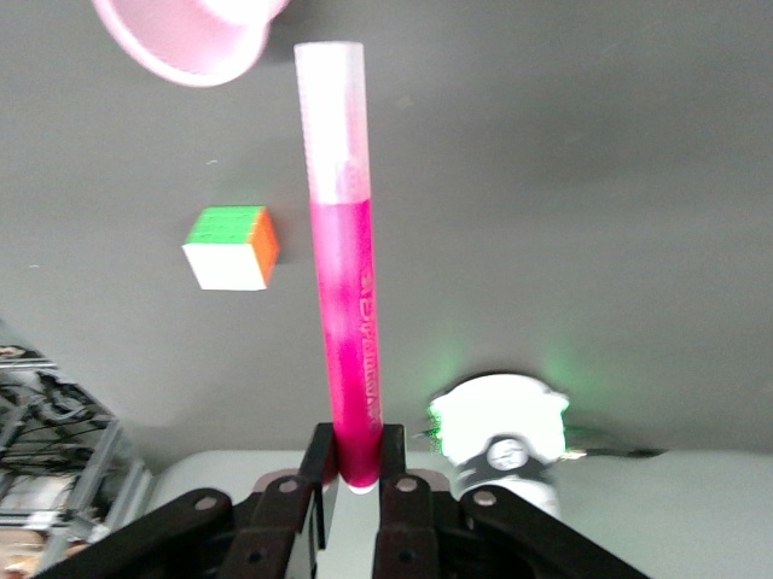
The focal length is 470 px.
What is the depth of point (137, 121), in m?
0.41
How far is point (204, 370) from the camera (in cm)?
69.9
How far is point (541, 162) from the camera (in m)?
0.41
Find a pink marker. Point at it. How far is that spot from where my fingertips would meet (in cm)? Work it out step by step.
Where the fingertips would meet: pixel (360, 471), depth ~ 16.4 cm
Pink marker: pixel (331, 71), depth ~ 10.8 cm
Ahead = object depth - fingertip depth = 10.8 - 16.4 = -5.6 cm
Right of the fingertips ~ -0.3 cm
Down from the fingertips ~ -11.4 cm
Straight-line distance = sqrt(ahead**2 + right**2 + down**2) = sqrt((-5.6)**2 + (-0.3)**2 + (-11.4)**2) = 12.7 cm
